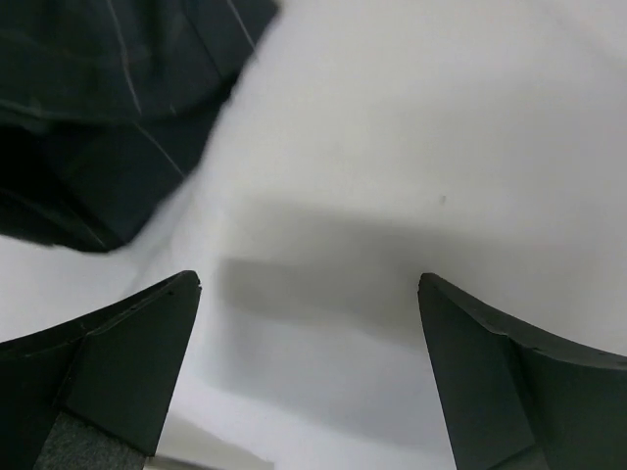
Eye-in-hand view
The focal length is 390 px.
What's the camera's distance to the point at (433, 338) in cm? 13.2
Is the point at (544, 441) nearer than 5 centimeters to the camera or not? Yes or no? No
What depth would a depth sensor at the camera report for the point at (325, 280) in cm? 17.1
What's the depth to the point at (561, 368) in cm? 6.2
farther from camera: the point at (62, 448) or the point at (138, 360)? point at (138, 360)
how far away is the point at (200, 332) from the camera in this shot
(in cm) 18.0
